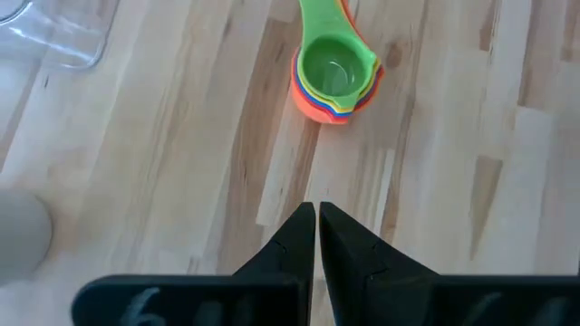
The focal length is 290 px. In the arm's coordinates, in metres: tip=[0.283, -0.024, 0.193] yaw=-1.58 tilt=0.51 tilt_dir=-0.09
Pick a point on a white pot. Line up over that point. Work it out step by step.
White pot: at (24, 218)
Going straight down, the gripper lands at: (293, 215)
Offset right in the image ≈ -0.245 m
Offset up in the image ≈ -0.003 m
Image right, in the arm's axes = (cos(yaw), sin(yaw)) = (cos(-1.58), sin(-1.58)) = (-0.009, -1.000)
Image up, in the arm's axes = (-sin(yaw), cos(yaw)) = (1.000, -0.009)
Move = offset right · image right + offset up · image up = -0.245 · (-0.009, -1.000) + (-0.003) · (1.000, -0.009) = (-0.001, 0.245) m
Goal = tip + move = (0.283, -0.024) + (-0.001, 0.245) = (0.282, 0.221) m
Distance to move = √((-0.001)² + 0.245²) = 0.245 m
Lined up before moving (within 0.02 m)? 0.245 ≥ 0.02, so no
